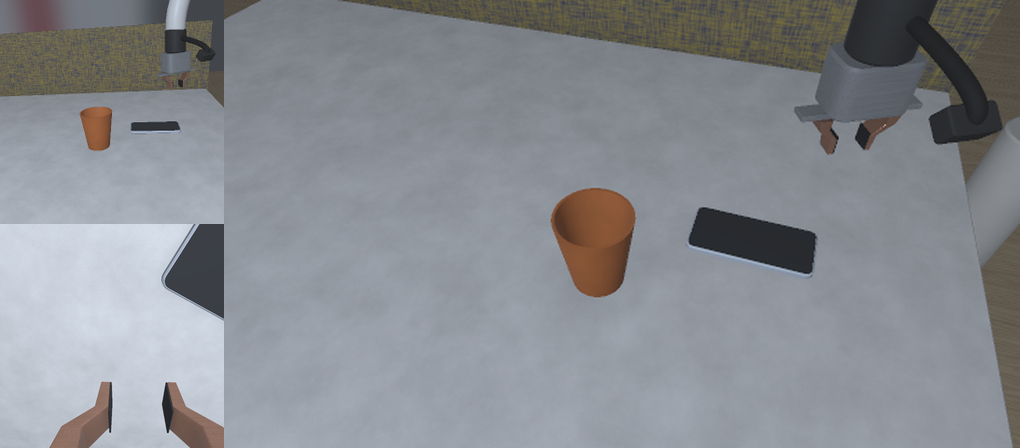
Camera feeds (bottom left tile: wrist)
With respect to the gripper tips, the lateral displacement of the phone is 6.5 centimeters right.
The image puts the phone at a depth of 18.2 centimeters.
